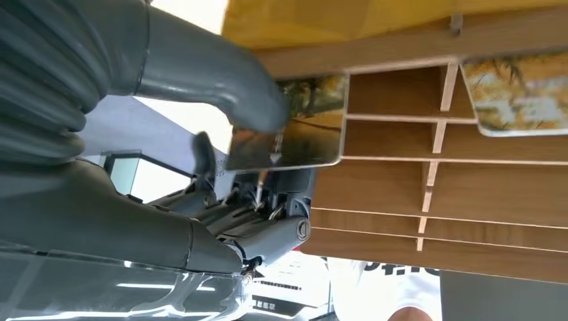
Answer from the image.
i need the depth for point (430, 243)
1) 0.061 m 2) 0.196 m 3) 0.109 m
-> 2
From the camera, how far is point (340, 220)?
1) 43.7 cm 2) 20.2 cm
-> 2
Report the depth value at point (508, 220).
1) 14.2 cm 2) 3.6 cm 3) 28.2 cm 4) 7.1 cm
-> 1
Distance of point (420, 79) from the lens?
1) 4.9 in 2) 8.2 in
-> 1
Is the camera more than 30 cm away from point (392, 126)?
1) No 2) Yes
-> 1
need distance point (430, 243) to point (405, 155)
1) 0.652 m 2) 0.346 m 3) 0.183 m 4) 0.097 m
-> 4
